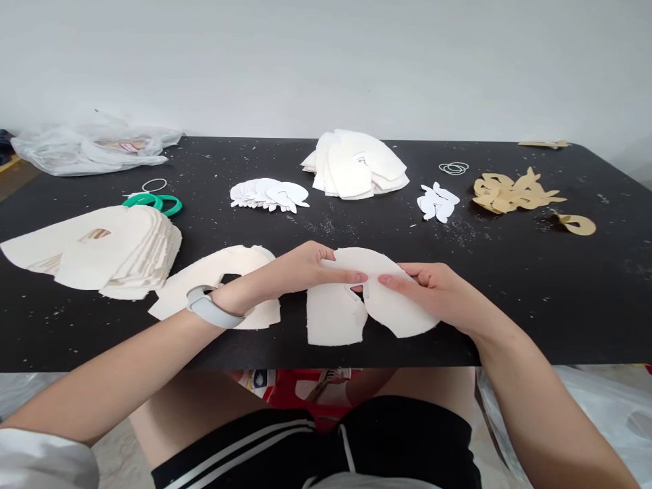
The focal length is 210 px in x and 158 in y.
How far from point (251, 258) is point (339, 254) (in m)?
0.132

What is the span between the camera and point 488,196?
39.9 centimetres

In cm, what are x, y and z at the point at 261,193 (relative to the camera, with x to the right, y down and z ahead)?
(-10.9, -11.4, 35.4)

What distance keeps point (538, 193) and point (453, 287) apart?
1.335 feet

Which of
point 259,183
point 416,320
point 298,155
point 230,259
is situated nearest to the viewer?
point 416,320

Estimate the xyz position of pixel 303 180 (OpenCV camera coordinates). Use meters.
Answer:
(-0.044, -0.167, 0.414)

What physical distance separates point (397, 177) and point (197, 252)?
37.6 cm

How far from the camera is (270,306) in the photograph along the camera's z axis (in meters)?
0.255

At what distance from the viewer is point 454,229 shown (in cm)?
35.4

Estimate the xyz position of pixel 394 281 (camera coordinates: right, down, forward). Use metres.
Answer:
(0.073, 0.052, 0.226)

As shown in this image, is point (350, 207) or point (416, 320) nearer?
point (416, 320)

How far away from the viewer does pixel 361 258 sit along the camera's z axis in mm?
243

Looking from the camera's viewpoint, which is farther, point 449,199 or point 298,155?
point 298,155

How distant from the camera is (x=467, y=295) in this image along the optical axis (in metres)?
0.201

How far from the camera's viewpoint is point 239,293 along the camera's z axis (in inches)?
7.56

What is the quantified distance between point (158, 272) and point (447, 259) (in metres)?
0.391

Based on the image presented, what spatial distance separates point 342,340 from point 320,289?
0.251 feet

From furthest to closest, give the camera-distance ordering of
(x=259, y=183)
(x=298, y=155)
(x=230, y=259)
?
(x=298, y=155), (x=259, y=183), (x=230, y=259)

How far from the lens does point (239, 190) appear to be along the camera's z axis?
377 millimetres

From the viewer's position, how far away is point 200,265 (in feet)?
0.945

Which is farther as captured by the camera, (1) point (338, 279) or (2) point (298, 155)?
(2) point (298, 155)

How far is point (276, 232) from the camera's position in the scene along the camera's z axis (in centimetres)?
33.4

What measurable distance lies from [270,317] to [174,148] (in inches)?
21.02
